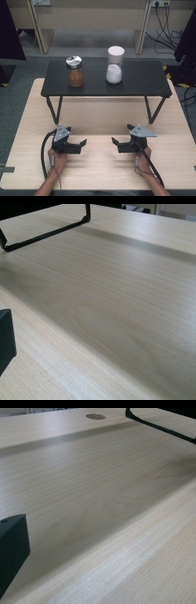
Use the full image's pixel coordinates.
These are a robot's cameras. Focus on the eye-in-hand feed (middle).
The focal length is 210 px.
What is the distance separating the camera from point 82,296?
195 mm

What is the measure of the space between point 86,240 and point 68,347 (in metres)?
0.192

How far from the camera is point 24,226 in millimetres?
353

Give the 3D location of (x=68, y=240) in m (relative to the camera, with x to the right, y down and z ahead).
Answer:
(-0.043, -0.090, 0.298)

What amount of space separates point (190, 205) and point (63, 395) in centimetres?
160.5

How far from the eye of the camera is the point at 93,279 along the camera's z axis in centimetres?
21.7

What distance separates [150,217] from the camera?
0.374 metres

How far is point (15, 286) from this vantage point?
0.687ft

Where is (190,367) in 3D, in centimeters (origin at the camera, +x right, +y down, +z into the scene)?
(6.0, 4.3, 13.4)

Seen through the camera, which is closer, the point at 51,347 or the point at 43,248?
the point at 51,347

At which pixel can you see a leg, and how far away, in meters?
(43,235), 0.307 meters

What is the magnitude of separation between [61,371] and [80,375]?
0.013 metres

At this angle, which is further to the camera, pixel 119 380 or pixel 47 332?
pixel 47 332

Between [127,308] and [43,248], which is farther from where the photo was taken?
[43,248]

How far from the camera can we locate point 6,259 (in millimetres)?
256

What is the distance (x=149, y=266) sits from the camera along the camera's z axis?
0.778 ft

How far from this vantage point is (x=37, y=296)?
0.645 feet

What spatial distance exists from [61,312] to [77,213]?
28.7 centimetres
